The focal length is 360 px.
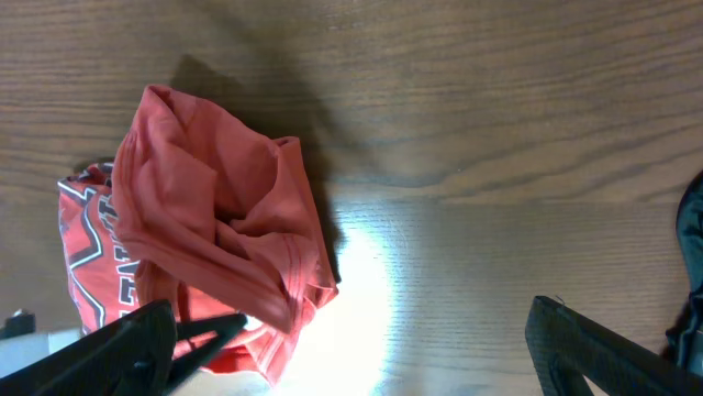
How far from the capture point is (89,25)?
279 millimetres

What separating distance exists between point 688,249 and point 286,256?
300 millimetres

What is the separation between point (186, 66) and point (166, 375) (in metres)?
0.252

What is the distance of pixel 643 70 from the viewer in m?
0.240

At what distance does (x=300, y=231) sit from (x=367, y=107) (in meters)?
0.106

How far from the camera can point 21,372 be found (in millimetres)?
62

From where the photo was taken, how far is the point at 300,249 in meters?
0.259

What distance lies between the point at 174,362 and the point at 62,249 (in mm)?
217

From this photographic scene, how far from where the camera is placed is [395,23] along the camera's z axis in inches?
9.89

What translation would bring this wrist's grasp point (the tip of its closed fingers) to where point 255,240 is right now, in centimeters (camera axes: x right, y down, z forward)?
(-6.3, -0.5, 15.0)

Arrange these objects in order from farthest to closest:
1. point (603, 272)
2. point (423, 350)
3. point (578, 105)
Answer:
point (423, 350)
point (603, 272)
point (578, 105)

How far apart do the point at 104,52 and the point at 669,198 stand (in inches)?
17.72

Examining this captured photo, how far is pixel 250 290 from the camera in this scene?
23.4 cm

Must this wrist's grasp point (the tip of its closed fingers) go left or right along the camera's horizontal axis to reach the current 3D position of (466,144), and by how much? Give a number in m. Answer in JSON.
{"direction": "right", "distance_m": 0.090}

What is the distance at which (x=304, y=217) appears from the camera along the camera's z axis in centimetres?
26.8

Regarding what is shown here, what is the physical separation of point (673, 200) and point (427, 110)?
0.194 meters

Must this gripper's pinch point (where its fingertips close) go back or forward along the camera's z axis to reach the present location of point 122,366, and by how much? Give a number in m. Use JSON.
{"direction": "back", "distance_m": 0.018}

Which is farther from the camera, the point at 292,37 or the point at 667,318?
the point at 667,318

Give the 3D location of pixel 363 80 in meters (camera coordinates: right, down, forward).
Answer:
(0.011, -0.086, 0.266)

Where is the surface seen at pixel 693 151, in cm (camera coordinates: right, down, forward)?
(24.5, -3.2, 25.0)

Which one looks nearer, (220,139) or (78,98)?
(220,139)

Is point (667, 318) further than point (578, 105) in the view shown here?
Yes

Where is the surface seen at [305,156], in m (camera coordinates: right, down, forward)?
(-0.034, -0.032, 0.289)

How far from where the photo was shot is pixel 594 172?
0.263 metres

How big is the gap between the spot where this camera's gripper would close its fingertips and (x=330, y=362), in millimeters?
285

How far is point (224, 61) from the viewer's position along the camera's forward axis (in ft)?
0.900

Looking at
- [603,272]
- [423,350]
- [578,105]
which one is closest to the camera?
[578,105]
